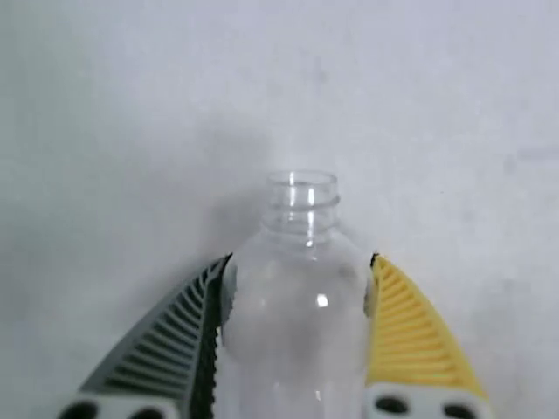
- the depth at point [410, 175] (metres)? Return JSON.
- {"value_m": 0.125}
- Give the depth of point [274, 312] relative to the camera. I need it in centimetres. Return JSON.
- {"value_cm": 10.1}
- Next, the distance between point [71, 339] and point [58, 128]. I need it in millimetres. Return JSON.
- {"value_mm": 73}
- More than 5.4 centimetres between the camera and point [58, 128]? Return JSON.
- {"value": true}
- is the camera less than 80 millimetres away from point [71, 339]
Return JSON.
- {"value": false}
